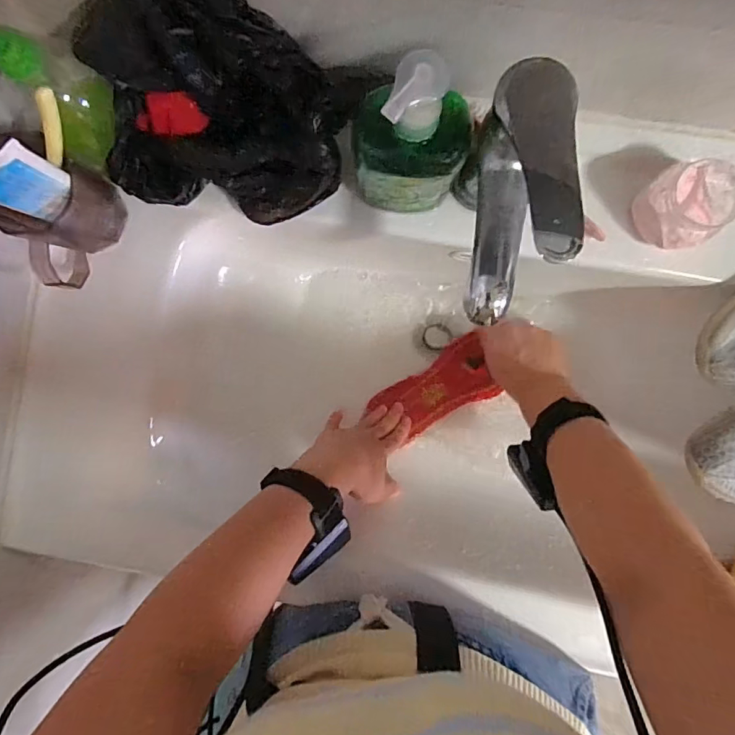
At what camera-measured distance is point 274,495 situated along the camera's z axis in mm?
373

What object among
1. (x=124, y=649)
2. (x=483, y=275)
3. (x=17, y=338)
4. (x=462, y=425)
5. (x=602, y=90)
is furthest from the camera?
(x=462, y=425)

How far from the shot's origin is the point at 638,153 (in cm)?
42.1

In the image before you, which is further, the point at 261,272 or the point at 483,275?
the point at 261,272

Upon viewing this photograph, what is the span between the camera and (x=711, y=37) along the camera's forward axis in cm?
32.5

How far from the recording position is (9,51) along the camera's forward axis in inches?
12.08

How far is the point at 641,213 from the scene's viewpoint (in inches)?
16.27

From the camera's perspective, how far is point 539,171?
10.34 inches

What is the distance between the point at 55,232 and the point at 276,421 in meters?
0.28

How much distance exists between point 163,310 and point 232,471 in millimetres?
183

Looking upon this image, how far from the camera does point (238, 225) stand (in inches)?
18.08

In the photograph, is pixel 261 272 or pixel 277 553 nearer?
pixel 277 553

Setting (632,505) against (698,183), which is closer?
(632,505)

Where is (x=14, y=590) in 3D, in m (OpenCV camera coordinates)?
(-0.350, 0.219, 0.460)

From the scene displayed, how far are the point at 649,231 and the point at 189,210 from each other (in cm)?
40.9

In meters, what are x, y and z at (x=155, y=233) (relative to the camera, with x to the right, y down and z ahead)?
(-0.204, -0.129, 0.442)

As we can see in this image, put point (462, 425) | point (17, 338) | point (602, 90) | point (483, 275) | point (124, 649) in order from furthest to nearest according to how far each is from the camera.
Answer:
1. point (462, 425)
2. point (17, 338)
3. point (602, 90)
4. point (483, 275)
5. point (124, 649)

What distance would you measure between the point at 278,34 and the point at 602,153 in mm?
284

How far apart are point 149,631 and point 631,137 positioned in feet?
1.68

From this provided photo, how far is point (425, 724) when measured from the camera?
8.58 inches

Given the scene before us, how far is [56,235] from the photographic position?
1.185 ft

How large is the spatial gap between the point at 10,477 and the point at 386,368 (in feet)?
1.32

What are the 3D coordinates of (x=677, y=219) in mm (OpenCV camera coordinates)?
(242, -117, 388)
